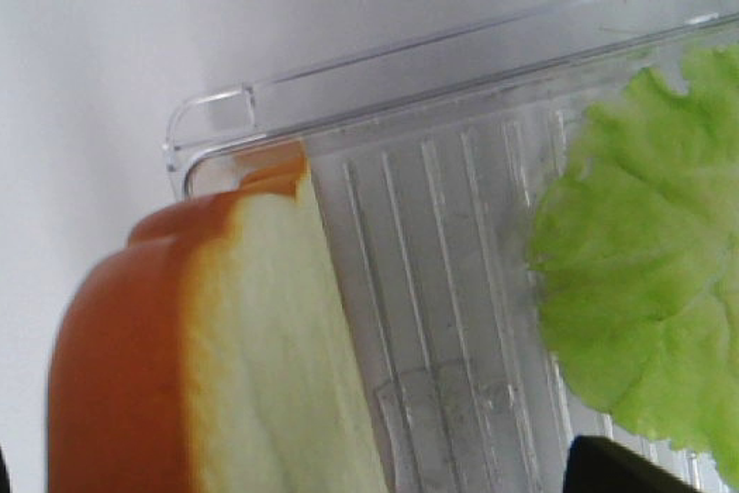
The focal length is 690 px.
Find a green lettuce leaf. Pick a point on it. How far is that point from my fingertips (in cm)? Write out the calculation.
Where the fingertips would meet: pixel (285, 489), depth ~ 12.1 cm
Green lettuce leaf: pixel (634, 245), depth ~ 17.7 cm
Forward = object depth - fingertip depth = 17.7 - 12.1 = 5.6 cm
Right of the fingertips ~ 8.8 cm
Down from the fingertips ~ -4.7 cm
Distance = sqrt(forward**2 + right**2 + down**2) = sqrt(5.6**2 + 8.8**2 + (-4.7)**2) = 11.4 cm
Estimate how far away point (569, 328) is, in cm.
19.3
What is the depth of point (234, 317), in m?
0.089
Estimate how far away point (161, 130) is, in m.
0.194
